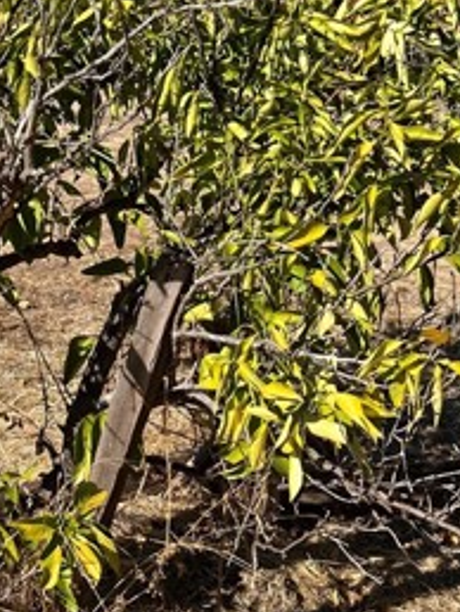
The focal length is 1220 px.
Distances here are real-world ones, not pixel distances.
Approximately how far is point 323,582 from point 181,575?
15.8 inches

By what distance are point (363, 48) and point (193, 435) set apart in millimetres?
1634

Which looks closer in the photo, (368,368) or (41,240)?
(368,368)

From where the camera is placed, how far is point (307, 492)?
318cm

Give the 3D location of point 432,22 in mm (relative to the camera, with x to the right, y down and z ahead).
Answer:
(430, -606, 2671)

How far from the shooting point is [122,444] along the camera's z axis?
2526 millimetres

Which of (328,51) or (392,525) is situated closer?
(328,51)

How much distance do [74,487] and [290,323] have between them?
0.54 meters

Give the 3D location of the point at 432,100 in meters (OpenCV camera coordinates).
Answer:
(0.37, -0.37, 2.27)

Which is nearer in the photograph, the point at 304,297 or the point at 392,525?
the point at 304,297

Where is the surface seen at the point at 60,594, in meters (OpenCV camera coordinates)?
(-0.31, 0.53, 2.22)

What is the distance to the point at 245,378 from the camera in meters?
2.00

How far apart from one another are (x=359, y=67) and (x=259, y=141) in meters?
0.32

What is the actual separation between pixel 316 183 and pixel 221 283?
0.86ft

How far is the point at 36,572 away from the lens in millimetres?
2302

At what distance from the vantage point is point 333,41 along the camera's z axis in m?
2.49

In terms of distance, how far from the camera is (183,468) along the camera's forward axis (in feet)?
10.2

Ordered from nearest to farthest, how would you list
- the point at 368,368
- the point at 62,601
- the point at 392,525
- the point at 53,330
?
the point at 368,368 < the point at 62,601 < the point at 392,525 < the point at 53,330

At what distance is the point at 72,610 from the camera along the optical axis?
86.5 inches

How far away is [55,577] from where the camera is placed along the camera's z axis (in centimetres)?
210

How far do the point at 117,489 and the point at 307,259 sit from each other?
27.3 inches

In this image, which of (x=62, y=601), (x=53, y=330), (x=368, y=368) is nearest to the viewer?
(x=368, y=368)

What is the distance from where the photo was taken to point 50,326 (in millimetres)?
4936
